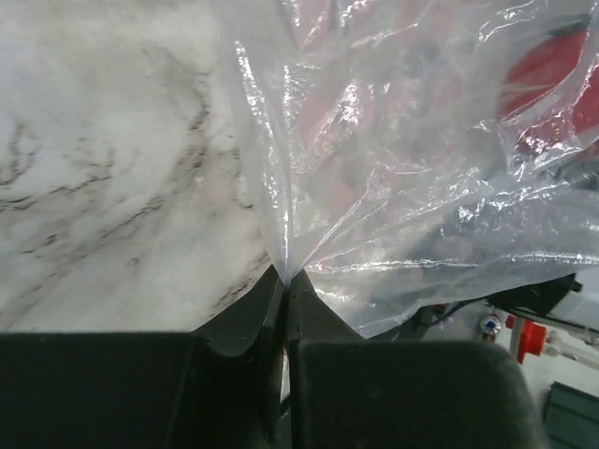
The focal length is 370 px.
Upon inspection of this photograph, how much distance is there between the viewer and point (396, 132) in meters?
0.250

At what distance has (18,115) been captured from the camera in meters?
0.127

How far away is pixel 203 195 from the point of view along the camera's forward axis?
0.193 m

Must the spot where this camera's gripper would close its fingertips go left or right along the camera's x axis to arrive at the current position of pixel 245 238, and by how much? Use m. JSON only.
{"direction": "left", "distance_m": 0.028}

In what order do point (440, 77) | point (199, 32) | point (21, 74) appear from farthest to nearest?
point (440, 77) > point (199, 32) > point (21, 74)

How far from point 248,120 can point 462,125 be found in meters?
0.162

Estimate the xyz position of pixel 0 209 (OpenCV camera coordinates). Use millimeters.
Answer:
(-107, -7, 128)

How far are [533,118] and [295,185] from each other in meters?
0.198

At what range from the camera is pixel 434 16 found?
251mm

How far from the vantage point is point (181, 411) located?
0.035 meters

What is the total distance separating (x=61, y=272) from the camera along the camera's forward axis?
14.7cm

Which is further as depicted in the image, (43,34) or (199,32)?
(199,32)

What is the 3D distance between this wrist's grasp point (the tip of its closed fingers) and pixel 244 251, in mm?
80

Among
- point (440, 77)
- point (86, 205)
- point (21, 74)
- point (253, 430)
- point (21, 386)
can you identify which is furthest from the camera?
point (440, 77)

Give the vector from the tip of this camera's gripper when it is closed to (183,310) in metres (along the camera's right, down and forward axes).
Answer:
(-0.057, 0.025, 0.048)

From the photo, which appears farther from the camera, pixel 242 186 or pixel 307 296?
pixel 242 186

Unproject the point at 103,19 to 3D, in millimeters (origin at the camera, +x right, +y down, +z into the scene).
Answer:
(-78, -82, 141)

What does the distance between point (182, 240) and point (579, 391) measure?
2124mm

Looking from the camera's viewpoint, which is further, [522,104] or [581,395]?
[581,395]

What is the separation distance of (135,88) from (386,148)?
158 mm

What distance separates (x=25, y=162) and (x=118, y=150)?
0.034 m

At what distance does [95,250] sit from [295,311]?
0.351 ft

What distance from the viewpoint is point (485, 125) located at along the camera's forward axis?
27.3 cm

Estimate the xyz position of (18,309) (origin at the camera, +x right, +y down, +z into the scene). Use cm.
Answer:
(-10.8, 3.1, 13.8)

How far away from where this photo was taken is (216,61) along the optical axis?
0.602 feet

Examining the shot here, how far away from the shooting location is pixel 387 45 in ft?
0.785

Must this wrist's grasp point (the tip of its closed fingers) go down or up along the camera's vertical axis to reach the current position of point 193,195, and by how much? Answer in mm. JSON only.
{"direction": "up", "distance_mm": 36}
